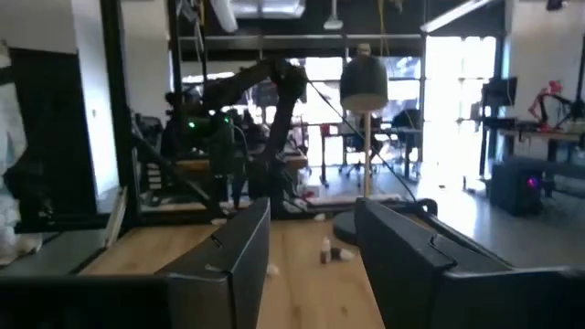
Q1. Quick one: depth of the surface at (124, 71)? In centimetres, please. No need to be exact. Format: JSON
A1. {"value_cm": 71}

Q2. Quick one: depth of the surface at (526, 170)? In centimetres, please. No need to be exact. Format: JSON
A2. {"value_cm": 306}

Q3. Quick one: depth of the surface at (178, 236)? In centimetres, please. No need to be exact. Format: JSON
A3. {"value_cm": 69}

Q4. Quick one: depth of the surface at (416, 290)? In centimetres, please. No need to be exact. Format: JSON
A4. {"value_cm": 7}

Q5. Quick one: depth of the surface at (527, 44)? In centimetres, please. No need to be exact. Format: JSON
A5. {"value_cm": 422}

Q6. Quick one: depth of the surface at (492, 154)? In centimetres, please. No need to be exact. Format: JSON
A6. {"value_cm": 418}

